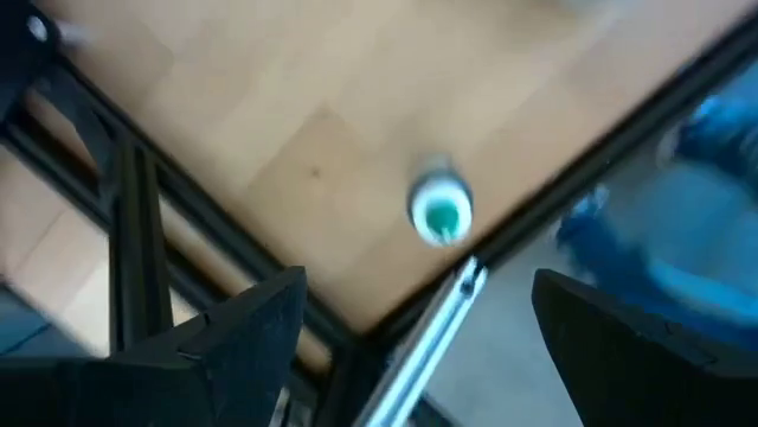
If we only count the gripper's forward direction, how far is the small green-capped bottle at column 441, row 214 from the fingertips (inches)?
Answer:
3
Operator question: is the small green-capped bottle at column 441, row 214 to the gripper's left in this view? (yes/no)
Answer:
no
